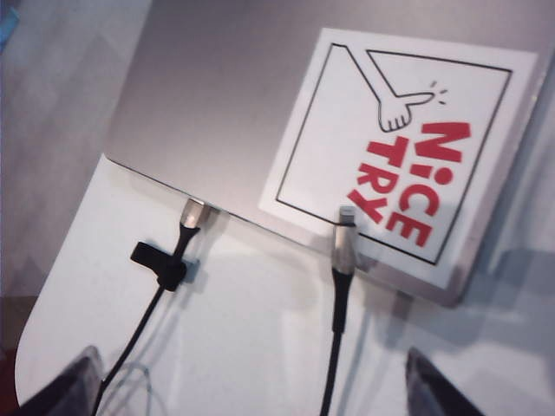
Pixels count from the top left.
For grasp planning: is the width of the sticker more than 0.2 metres?
=> No
Keeping the laptop where it is, which way must the sticker be moved to reach it, right or left?
=> Left
